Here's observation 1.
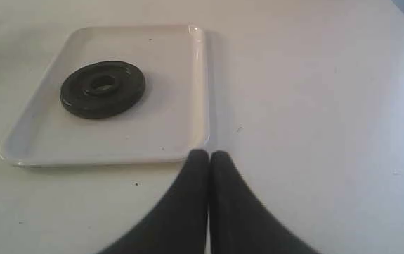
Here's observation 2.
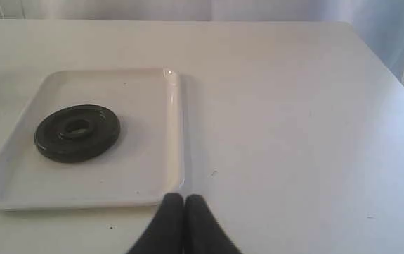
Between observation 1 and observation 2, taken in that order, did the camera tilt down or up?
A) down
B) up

B)

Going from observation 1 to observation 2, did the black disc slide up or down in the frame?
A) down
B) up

A)

